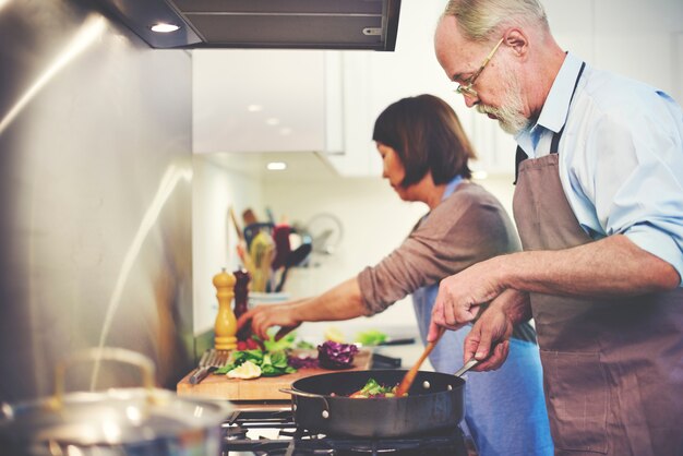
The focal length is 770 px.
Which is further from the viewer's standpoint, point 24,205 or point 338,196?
point 338,196

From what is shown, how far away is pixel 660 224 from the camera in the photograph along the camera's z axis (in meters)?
1.00

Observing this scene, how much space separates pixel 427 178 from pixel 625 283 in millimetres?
1028

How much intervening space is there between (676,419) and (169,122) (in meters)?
1.21

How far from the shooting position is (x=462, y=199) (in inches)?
74.4

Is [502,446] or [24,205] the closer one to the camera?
[24,205]

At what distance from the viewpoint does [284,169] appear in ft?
9.96

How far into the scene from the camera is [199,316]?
7.73 ft

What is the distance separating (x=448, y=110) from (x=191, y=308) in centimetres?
85

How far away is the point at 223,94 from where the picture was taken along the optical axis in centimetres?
218

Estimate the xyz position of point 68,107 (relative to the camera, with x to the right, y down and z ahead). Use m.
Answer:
(-0.41, -0.18, 1.15)

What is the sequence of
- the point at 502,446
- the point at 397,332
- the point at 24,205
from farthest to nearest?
the point at 397,332 > the point at 502,446 > the point at 24,205

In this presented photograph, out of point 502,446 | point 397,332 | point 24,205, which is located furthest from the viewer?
point 397,332

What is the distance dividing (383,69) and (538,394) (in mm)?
1664

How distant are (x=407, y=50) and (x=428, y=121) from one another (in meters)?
1.20

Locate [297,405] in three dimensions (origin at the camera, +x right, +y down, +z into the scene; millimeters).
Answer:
(-64, 258, 1121)

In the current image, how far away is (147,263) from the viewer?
154 centimetres

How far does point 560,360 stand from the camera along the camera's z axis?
128cm

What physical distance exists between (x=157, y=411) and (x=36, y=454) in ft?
0.27

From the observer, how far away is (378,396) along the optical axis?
3.77 feet

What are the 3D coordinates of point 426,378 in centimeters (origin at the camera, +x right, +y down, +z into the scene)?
(15, 27, 137)

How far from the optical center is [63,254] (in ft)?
3.66

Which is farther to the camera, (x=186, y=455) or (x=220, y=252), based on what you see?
(x=220, y=252)
